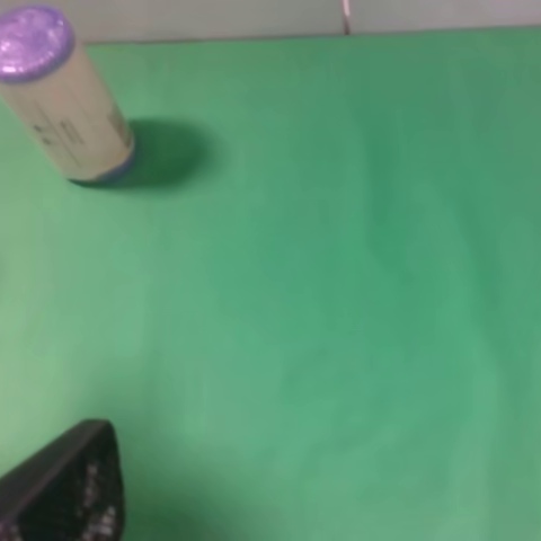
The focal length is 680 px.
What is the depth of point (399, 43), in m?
0.548
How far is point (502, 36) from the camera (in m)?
0.539
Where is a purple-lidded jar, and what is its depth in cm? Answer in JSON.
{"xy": [62, 96], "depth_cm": 42.7}
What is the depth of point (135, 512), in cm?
38.3
